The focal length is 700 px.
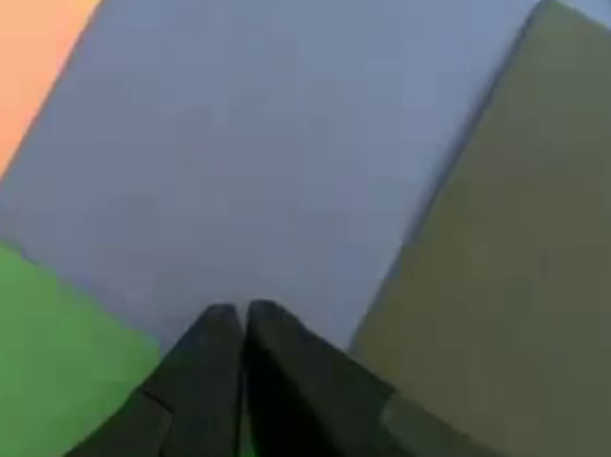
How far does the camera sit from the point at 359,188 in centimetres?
11.9

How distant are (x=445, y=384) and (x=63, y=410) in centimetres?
6.0

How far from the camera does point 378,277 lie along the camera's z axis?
11.7cm

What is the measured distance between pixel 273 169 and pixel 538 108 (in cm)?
4.8

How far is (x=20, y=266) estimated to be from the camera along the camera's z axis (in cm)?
10.2

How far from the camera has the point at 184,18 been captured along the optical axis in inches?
4.64

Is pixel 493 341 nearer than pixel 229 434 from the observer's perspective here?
No

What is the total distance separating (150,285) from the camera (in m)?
0.108

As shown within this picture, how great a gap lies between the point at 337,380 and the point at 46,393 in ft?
0.155

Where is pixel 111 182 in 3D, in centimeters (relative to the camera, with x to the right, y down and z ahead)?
(-3.1, -0.8, 11.0)

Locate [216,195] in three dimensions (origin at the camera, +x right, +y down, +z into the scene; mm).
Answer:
(-15, -5, 113)

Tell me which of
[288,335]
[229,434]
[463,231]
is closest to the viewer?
[229,434]

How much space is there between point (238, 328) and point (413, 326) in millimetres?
34

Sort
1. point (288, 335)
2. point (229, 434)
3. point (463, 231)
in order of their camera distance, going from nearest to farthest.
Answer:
point (229, 434)
point (288, 335)
point (463, 231)

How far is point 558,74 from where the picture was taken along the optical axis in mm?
133

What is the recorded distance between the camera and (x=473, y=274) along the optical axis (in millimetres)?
122

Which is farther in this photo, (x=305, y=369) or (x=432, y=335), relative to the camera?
(x=432, y=335)

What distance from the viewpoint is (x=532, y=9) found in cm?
13.4

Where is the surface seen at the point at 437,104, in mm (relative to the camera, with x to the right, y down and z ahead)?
(21, -21, 125)

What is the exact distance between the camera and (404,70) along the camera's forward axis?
4.92 inches

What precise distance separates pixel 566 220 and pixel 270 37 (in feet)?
0.192

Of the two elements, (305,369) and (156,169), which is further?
(156,169)
